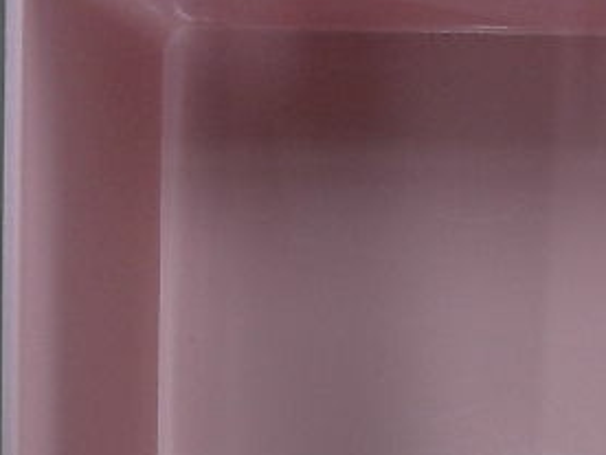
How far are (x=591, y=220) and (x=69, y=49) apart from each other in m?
0.18

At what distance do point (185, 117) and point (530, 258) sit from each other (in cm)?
12.9

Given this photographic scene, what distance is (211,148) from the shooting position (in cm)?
35.7

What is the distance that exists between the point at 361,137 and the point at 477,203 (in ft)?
0.15

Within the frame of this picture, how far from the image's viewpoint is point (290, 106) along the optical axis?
0.35m

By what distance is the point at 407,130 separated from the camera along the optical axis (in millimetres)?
348

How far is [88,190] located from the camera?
0.30 m

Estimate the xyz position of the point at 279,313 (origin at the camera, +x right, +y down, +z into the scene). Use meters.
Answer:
(-0.008, 0.030, 0.355)

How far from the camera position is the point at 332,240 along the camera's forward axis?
0.35 meters

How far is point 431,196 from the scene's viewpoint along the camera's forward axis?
34.7 centimetres

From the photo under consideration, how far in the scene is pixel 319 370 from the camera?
35.3 centimetres

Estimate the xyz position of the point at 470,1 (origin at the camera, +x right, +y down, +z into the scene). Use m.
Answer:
(0.052, -0.070, 0.315)

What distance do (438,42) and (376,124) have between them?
0.04 metres

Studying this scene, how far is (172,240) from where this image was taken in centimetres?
35.9

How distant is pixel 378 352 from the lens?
1.151 ft

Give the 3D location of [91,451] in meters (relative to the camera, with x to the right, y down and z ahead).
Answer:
(-0.062, 0.066, 0.303)

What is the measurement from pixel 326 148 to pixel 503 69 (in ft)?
0.22
